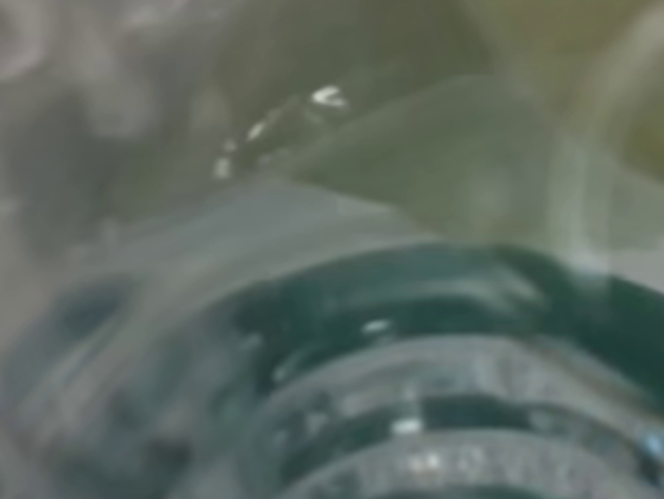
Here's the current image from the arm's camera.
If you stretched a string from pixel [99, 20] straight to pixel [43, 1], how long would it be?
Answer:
In the real scene, pixel [99, 20] and pixel [43, 1] are separated by 9 mm, point to point.
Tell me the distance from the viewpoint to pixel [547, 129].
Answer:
The camera sees pixel [547, 129] at a depth of 240 mm.
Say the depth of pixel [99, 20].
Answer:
The distance from the camera to pixel [99, 20] comes out to 226 mm.
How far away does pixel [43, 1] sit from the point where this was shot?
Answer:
The distance between the lens and pixel [43, 1] is 224 mm.
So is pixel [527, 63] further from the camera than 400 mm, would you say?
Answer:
no
